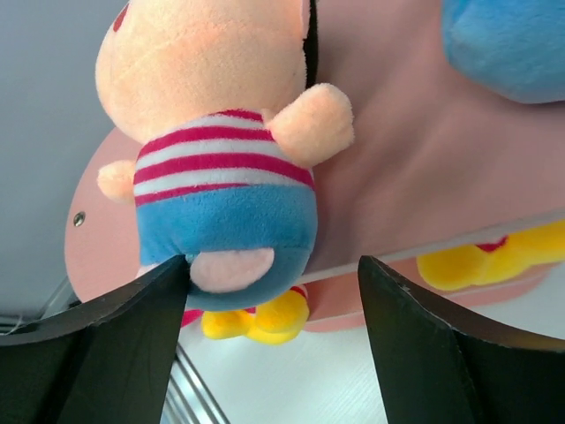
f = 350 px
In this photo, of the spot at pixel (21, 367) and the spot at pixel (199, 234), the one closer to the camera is the spot at pixel (21, 367).
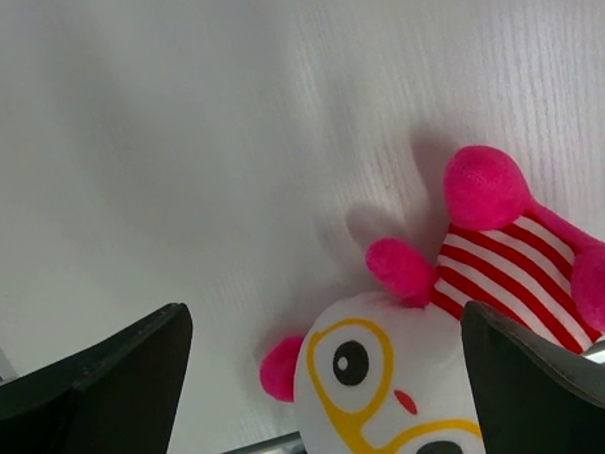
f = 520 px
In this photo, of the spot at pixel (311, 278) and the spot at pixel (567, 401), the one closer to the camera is the spot at pixel (567, 401).
